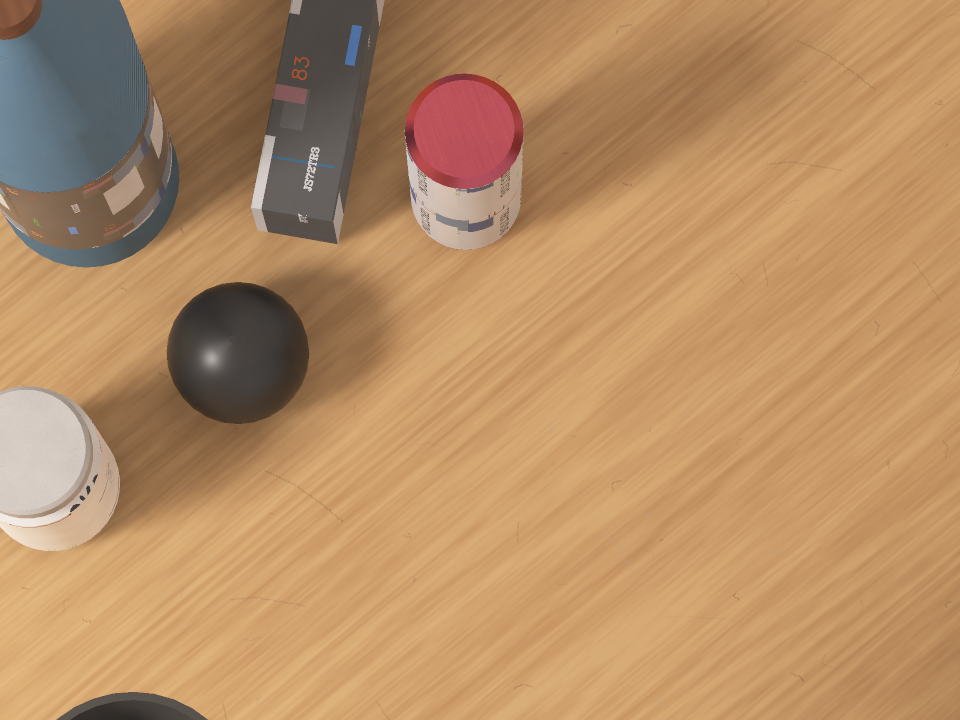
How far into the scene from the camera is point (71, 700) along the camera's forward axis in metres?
1.64

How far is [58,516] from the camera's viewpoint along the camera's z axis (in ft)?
5.13

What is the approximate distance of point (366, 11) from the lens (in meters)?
1.65

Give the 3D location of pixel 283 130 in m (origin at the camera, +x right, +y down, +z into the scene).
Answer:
(-0.092, -0.108, 1.639)

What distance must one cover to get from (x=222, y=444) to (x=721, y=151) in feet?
0.92

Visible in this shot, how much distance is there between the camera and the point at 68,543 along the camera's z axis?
1.63m

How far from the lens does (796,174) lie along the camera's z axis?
1.69 meters

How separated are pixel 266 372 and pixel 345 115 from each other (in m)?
0.13

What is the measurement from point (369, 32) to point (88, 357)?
20.6 cm

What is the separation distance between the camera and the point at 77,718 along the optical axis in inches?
50.03

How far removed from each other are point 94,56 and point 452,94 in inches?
7.45

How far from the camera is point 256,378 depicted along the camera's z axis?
1607 mm

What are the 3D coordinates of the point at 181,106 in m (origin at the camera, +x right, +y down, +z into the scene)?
(-0.145, -0.123, 1.693)

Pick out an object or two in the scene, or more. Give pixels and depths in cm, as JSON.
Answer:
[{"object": "ball", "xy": [237, 353], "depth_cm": 160.3}]

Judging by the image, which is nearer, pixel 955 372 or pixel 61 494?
pixel 61 494

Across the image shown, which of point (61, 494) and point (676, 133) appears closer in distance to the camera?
point (61, 494)

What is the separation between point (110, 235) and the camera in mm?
1626
